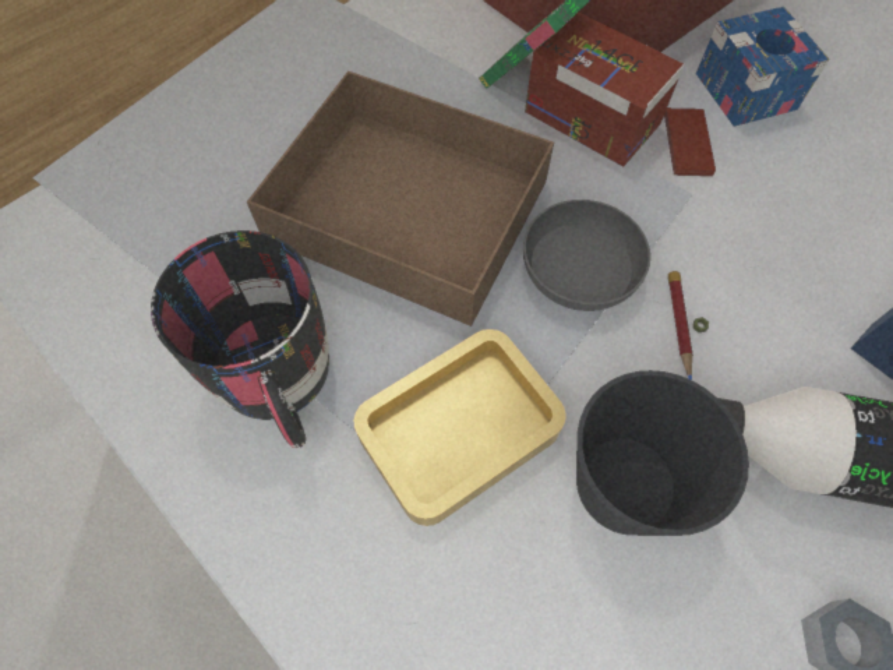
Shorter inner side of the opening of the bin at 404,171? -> About 14 centimetres.
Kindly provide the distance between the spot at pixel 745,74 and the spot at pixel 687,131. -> About 6 centimetres.
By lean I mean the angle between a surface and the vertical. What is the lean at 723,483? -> About 11 degrees.
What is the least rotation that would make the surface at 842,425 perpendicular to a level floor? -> About 88 degrees.
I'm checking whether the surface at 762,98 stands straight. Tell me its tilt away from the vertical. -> About 0 degrees.
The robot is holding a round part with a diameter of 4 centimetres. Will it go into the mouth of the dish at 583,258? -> Yes.
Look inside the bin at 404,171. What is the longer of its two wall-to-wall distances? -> About 17 centimetres.
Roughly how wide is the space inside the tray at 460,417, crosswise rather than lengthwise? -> About 7 centimetres.
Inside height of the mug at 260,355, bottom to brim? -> About 9 centimetres.
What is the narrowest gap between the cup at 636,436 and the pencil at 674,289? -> About 5 centimetres.
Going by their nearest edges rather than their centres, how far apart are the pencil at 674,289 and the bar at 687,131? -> About 10 centimetres.
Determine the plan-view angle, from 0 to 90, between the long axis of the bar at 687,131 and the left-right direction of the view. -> About 88 degrees.
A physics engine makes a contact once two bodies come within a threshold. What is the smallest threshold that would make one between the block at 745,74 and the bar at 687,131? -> About 2 centimetres.
